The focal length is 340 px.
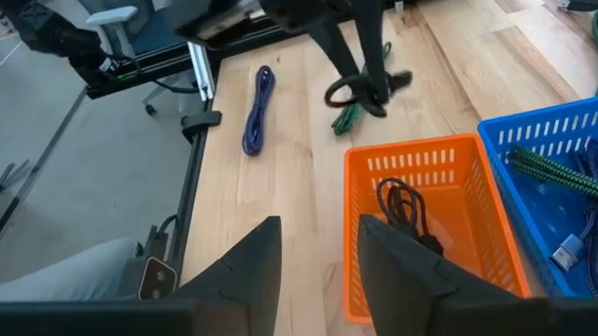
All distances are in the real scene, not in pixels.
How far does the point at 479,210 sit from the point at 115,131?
2.382 meters

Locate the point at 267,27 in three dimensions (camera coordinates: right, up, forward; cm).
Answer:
(-5.6, 25.0, 60.8)

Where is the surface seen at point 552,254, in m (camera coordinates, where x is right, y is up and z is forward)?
(0.156, -0.053, 0.213)

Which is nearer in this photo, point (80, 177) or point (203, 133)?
point (203, 133)

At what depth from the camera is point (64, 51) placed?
22.71 inches

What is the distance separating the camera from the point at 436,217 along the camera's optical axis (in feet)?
1.019

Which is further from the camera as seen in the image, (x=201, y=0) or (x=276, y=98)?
(x=276, y=98)

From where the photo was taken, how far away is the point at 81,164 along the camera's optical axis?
2096mm

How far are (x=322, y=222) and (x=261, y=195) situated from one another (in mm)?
83

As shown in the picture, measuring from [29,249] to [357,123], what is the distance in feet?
6.714

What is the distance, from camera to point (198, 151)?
47.3 centimetres

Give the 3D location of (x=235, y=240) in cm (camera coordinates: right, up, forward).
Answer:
(-6.7, -7.6, 36.1)

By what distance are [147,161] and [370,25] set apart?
1935 mm

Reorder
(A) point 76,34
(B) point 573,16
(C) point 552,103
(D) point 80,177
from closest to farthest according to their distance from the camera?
(C) point 552,103
(B) point 573,16
(A) point 76,34
(D) point 80,177

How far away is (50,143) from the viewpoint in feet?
7.816

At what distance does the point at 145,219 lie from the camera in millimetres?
1616

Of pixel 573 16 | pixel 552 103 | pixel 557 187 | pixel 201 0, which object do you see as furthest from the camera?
pixel 573 16

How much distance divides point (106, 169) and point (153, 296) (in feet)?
6.412

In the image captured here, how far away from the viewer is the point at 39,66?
3448 millimetres

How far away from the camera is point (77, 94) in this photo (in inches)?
108.80

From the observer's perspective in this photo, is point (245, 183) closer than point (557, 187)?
No

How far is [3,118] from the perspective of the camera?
2.915 m

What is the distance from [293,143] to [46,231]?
6.416 feet
